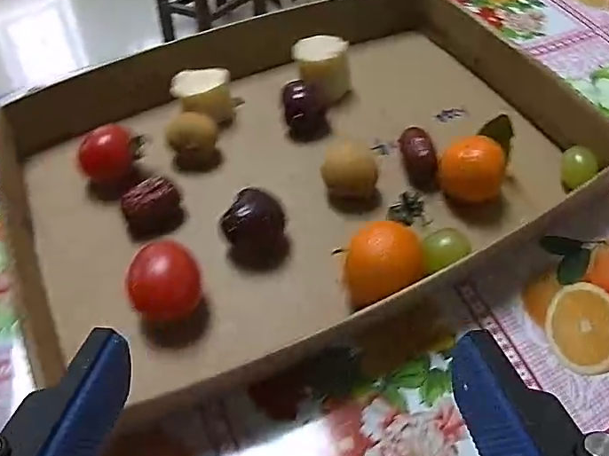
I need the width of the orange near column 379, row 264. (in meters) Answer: Roughly 0.032 m.
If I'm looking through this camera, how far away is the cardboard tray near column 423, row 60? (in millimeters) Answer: Roughly 358 mm.
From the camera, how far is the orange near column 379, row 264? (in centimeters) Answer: Roughly 20.9 cm.
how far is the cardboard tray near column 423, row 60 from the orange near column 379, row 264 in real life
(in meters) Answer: Roughly 0.199 m.
